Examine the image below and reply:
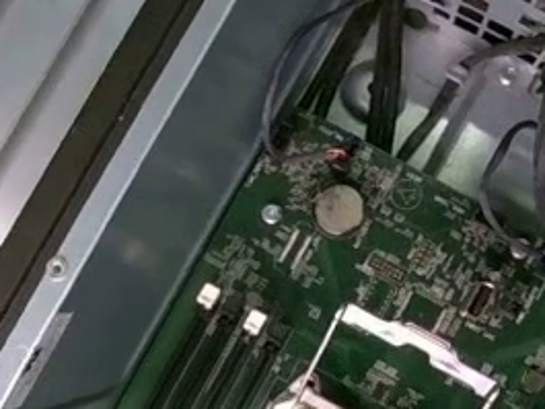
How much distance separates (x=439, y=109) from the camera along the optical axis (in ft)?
1.12

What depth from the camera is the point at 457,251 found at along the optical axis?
1.058 ft

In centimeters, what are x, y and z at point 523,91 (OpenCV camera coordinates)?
(10.7, -4.8, 34.0)

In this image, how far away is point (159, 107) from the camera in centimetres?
18.8

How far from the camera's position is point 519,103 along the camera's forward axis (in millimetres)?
340

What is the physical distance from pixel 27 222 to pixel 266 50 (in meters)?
0.11

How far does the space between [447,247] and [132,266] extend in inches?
5.18

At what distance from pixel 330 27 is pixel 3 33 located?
0.491 feet

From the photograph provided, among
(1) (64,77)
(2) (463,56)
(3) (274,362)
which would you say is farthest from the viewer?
(1) (64,77)

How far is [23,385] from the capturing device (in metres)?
0.23

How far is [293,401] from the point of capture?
31.6cm

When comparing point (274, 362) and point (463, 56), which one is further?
point (463, 56)

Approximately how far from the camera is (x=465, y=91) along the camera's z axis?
0.34 m

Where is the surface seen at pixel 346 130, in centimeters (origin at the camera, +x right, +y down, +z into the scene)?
(3.2, -3.2, 35.1)

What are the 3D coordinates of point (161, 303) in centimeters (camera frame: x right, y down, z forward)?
(-4.3, 3.9, 32.4)

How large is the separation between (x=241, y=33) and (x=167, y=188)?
48 millimetres

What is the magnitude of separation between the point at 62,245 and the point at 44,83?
20.4 centimetres

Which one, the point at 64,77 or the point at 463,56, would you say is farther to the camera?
the point at 64,77

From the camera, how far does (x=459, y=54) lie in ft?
1.14

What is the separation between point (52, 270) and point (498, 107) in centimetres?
22.0

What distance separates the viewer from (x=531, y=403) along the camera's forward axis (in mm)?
311

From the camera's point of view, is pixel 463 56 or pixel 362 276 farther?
pixel 463 56

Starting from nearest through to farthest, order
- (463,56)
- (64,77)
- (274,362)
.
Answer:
1. (274,362)
2. (463,56)
3. (64,77)
